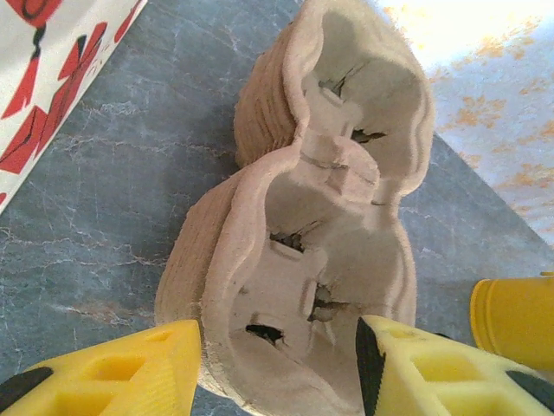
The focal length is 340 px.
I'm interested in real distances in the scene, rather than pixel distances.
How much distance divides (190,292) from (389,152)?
15.7 centimetres

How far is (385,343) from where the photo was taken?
0.240 ft

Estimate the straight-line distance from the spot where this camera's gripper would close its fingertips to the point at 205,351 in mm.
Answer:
32

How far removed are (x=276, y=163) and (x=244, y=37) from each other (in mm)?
177

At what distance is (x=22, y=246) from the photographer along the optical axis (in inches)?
6.41

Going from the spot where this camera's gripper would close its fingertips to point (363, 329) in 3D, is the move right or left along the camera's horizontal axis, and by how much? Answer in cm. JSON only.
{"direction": "right", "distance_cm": 2.2}

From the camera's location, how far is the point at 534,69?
0.341m

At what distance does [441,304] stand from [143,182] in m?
0.306

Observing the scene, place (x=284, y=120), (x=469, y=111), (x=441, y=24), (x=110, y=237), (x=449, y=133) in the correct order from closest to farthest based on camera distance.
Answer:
(x=284, y=120) < (x=110, y=237) < (x=441, y=24) < (x=469, y=111) < (x=449, y=133)

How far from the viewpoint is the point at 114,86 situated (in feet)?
0.668

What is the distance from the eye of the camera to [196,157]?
0.225 meters

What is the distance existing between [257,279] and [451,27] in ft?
1.061

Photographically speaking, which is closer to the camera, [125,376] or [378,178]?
[125,376]

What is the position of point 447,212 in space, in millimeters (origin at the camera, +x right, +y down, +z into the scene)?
(198, 4, 384)

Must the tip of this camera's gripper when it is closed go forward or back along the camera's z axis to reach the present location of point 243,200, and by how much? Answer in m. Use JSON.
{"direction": "forward", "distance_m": 0.033}

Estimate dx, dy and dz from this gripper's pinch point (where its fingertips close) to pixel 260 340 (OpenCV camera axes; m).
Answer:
(-0.007, 0.024, 0.058)

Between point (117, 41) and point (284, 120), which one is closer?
point (284, 120)

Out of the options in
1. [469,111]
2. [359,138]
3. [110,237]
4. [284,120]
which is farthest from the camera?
[469,111]

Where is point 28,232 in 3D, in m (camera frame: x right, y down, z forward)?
(-0.120, 0.012, 0.166)

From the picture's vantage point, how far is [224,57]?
254 mm

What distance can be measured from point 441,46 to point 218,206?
0.329 meters

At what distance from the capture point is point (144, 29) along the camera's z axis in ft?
0.730

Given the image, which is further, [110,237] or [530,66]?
[530,66]

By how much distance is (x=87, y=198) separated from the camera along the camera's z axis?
0.601ft

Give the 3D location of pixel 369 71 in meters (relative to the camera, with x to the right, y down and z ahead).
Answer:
(0.064, -0.092, 0.226)

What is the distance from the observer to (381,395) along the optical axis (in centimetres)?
7.2

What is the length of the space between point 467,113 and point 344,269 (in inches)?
13.15
